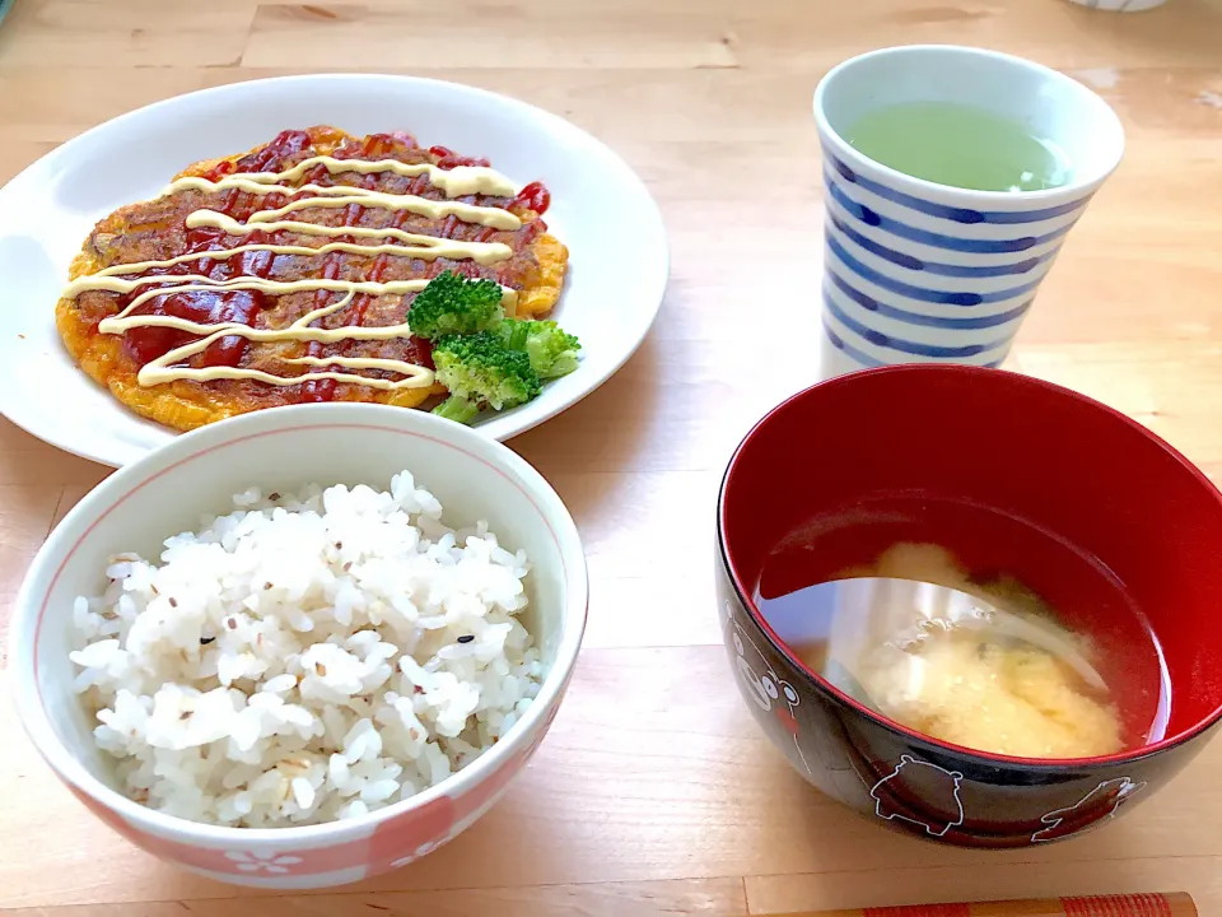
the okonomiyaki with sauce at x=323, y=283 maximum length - 6 inches.
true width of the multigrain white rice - 4 inches.
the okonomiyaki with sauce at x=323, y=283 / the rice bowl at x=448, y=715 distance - 8 inches.
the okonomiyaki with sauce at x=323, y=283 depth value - 18 inches.
